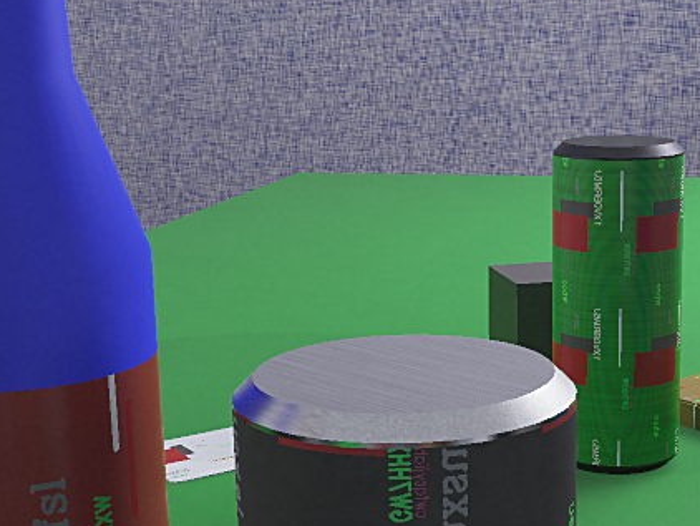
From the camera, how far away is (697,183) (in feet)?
4.682

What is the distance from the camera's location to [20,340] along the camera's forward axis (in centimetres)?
28.7

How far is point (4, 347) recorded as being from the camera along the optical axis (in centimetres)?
28.7

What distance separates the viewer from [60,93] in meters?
0.298

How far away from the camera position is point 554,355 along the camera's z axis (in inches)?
22.60

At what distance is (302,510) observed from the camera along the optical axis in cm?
24.5
